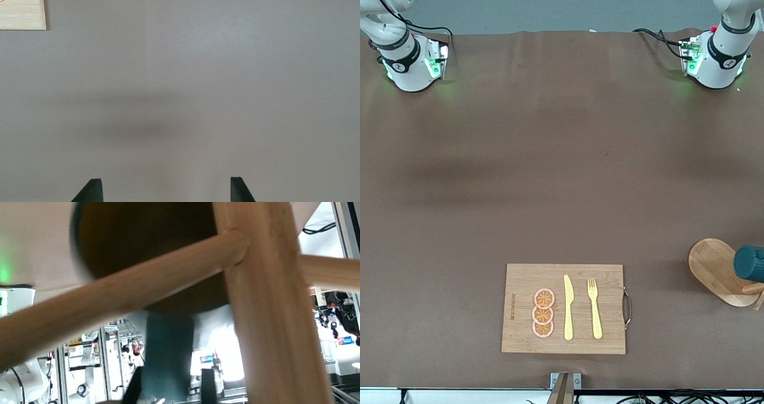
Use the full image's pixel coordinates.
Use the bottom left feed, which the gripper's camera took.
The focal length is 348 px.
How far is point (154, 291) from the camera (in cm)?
8.4
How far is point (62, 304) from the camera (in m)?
0.073
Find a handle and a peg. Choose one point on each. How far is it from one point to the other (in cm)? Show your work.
Handle: at (166, 347), depth ≈ 13.0 cm
Peg: at (87, 310), depth ≈ 7.5 cm
Gap in the image plane ≈ 2.4 cm
Depth gap = 13.0 − 7.5 = 5.5 cm
Distance = √(gap in the image plane² + depth gap²) = √(2.4² + 5.5²) = 6.0 cm
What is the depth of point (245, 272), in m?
0.099
